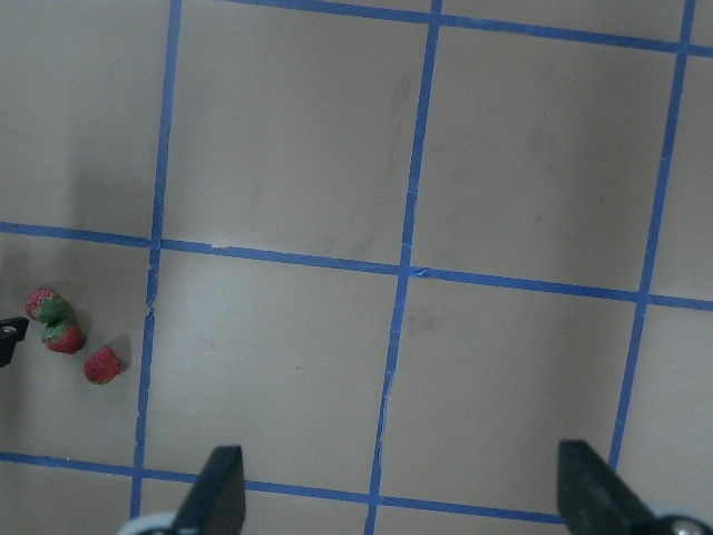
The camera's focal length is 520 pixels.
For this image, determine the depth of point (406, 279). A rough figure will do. 51 cm
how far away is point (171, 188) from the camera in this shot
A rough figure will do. 50 cm
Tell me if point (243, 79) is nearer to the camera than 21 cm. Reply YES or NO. NO
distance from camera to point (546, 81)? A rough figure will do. 49 cm
